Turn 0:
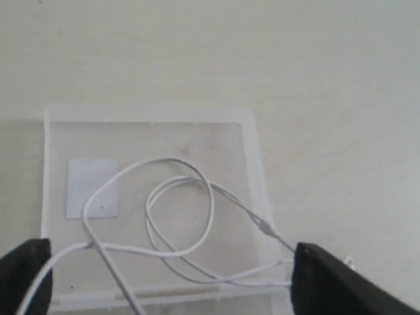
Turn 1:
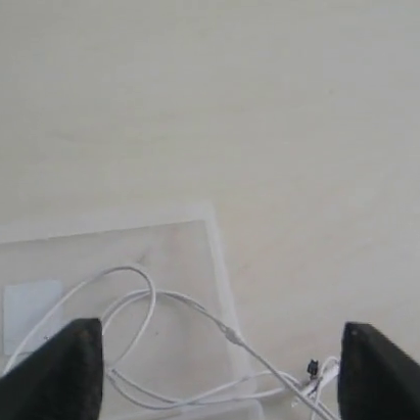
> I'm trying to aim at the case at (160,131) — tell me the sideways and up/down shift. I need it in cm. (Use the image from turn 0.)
0.9 cm to the left, 1.6 cm up
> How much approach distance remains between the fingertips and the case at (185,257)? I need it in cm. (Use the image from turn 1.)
approximately 12.8 cm
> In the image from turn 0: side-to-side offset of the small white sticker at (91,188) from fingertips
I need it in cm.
4.4 cm to the left
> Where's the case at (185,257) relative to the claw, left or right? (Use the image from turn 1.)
left
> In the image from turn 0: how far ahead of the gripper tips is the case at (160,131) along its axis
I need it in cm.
approximately 10.6 cm
